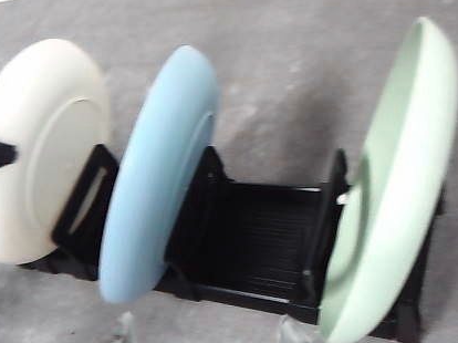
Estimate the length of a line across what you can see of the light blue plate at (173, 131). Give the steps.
Physical span ≈ 18.0 cm
Edges: (112, 302), (200, 53)
Span in pixels = √((200 − 112)² + (302 − 53)²) = 264 px
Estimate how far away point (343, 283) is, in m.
0.356
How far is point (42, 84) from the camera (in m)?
0.374
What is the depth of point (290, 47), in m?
0.546
